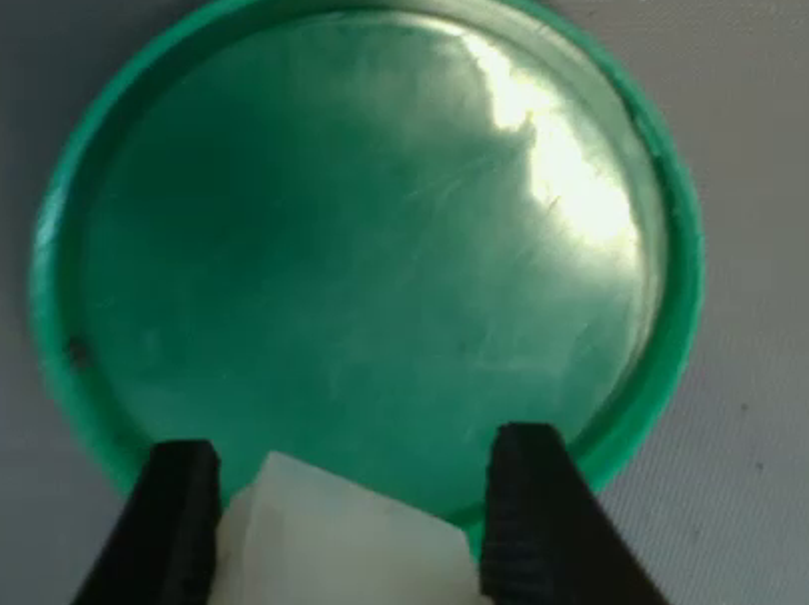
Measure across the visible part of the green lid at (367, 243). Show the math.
Physical size ≈ 8.8 cm
Endpoints: (46, 191), (701, 298)
Size in the image = √((701 - 46)² + (298 - 191)²) = 664 px
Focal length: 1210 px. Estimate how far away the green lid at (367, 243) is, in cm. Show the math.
Distance = focal length · physical size / size in the image = 1210 · 8.8 / 664 = 16.0 cm
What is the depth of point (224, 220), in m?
0.157
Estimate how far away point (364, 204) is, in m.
0.157
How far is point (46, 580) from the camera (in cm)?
17.5
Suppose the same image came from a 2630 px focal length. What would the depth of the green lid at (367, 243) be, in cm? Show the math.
Distance = focal length · physical size / size in the image = 2630 · 8.8 / 664 = 34.9 cm
